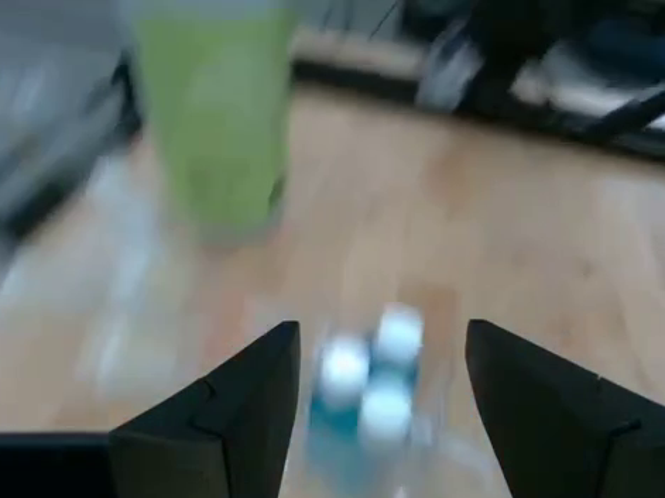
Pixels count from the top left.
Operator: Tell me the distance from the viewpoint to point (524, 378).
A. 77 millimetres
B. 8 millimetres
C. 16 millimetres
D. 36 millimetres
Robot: A
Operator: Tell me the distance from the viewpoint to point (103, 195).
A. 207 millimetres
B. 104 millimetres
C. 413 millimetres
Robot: C
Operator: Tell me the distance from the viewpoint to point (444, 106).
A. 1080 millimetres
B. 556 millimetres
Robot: B
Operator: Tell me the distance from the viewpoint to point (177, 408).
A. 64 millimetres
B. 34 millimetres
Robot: A
